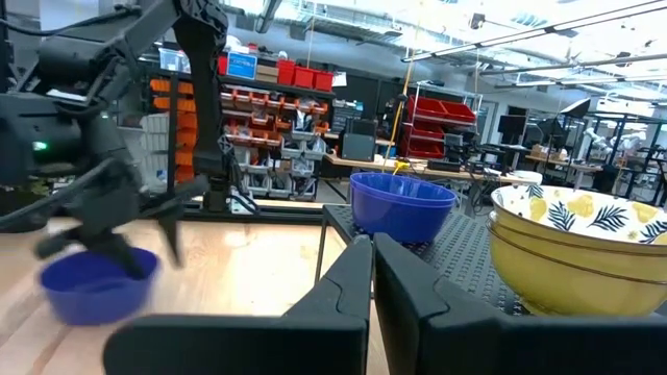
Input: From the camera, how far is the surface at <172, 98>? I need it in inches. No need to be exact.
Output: 101 in
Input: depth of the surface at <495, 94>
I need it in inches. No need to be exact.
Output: 195 in
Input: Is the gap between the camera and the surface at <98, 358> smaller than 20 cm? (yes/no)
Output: no
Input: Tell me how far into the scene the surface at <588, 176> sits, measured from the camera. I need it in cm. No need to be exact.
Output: 405 cm
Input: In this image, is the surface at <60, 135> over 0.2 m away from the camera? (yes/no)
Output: yes
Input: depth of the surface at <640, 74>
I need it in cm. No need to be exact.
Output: 459 cm
